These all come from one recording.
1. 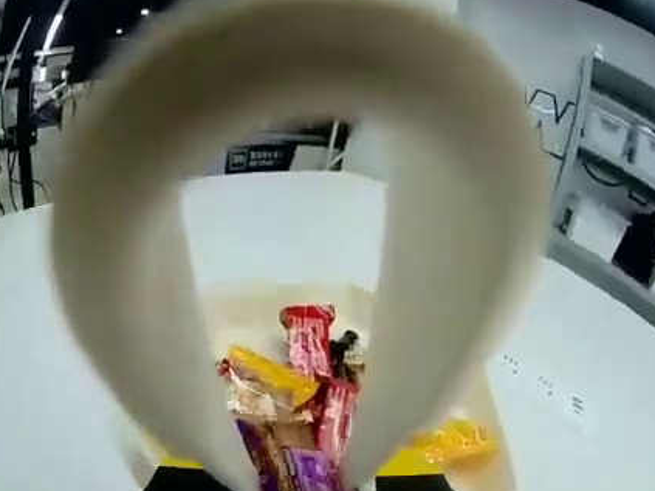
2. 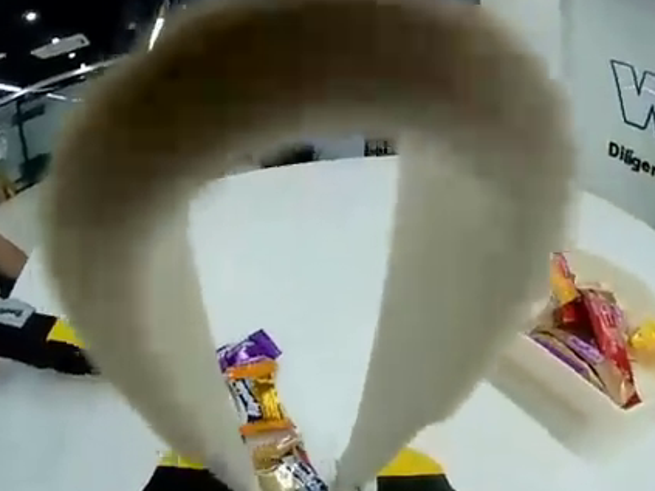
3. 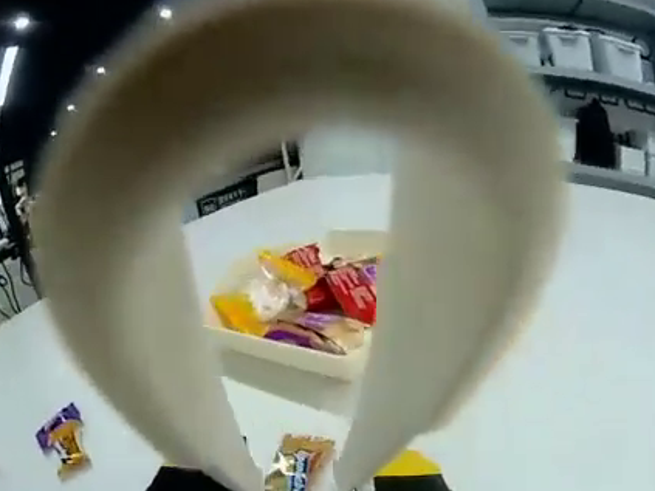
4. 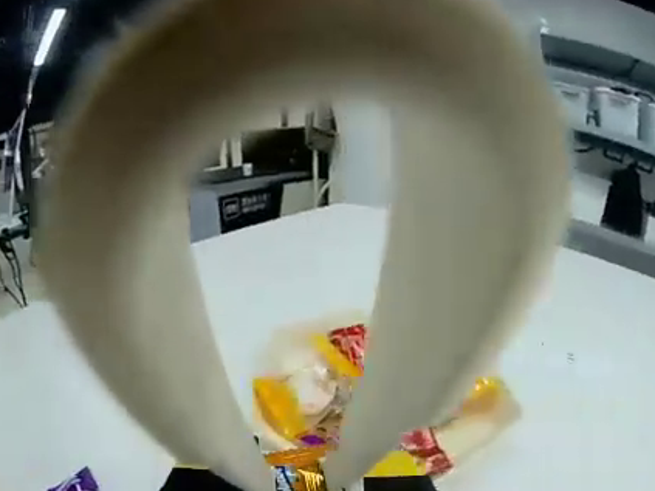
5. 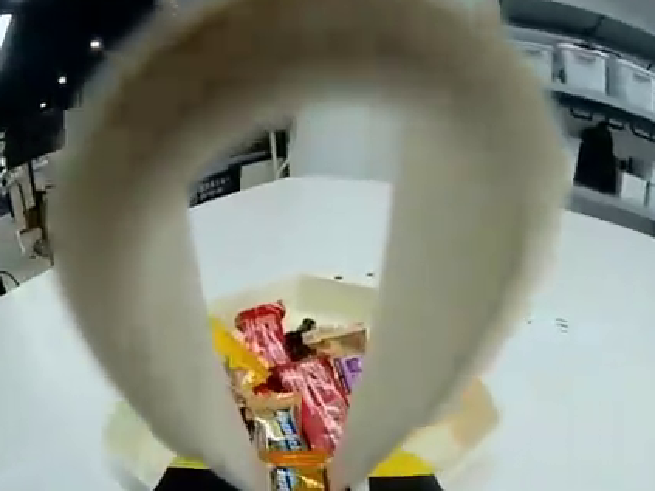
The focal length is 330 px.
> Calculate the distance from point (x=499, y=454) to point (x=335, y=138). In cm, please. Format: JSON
{"answer_cm": 249.7}
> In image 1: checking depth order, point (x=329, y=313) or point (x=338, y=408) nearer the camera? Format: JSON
{"answer": "point (x=338, y=408)"}
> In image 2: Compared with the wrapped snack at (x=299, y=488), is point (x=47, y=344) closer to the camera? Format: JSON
{"answer": false}
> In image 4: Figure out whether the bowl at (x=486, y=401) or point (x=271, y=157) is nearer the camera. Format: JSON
{"answer": "bowl at (x=486, y=401)"}
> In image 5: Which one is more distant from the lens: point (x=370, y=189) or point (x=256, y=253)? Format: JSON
{"answer": "point (x=370, y=189)"}
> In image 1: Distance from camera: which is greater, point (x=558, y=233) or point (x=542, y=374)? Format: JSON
{"answer": "point (x=558, y=233)"}
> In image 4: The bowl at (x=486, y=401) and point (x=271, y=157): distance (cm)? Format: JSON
{"answer_cm": 279.8}
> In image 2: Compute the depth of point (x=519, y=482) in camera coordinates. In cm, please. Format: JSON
{"answer_cm": 10.6}
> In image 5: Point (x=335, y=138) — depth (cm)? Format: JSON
{"answer_cm": 244.9}
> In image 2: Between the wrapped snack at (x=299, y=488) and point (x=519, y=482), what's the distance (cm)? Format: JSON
{"answer_cm": 10.8}
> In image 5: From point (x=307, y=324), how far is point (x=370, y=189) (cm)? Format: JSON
{"answer_cm": 63.0}
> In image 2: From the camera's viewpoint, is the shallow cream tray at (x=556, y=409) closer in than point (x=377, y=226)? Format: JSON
{"answer": true}
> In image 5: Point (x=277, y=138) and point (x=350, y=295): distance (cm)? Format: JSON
{"answer_cm": 246.8}
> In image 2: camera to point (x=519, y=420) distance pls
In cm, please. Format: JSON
{"answer_cm": 14.0}
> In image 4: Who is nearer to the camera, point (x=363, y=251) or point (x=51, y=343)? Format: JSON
{"answer": "point (x=51, y=343)"}
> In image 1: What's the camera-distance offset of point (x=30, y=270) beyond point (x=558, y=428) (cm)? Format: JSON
{"answer_cm": 4.0}
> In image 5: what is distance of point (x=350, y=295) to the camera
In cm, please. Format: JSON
{"answer_cm": 24.7}
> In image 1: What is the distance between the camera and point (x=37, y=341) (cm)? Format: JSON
{"answer_cm": 16.3}
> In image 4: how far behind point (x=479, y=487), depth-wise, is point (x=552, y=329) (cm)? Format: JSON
{"answer_cm": 19.2}
